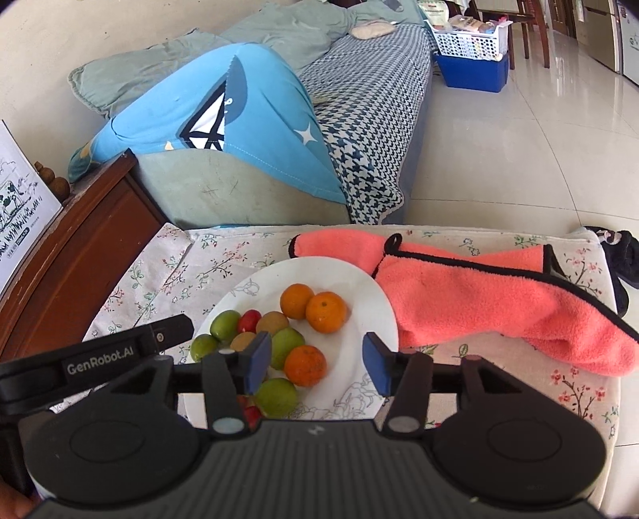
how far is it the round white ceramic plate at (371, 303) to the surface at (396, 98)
Approximately 62.2 cm.
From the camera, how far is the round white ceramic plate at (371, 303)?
It's roughly 23.8 cm from the lens.
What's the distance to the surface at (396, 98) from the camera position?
Around 63.4 cm.
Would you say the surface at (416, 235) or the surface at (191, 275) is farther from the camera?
The more distant is the surface at (191, 275).
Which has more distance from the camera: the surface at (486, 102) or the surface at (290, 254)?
The surface at (486, 102) is the more distant one.
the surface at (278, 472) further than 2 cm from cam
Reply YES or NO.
YES
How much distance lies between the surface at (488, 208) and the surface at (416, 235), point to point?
Around 56.7 cm.
